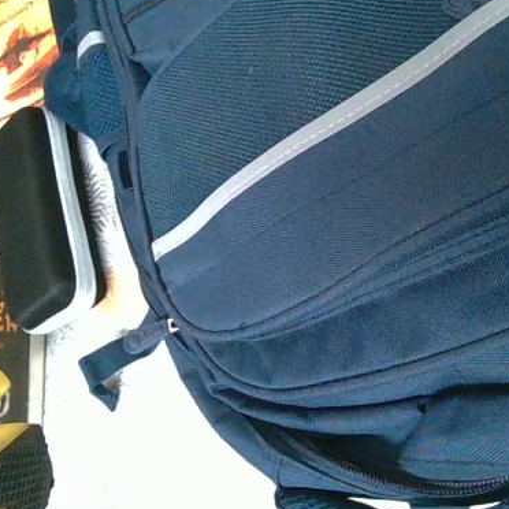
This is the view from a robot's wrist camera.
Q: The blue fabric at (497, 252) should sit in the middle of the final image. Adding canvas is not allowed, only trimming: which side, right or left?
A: left
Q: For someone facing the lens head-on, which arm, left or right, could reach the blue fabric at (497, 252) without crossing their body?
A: left
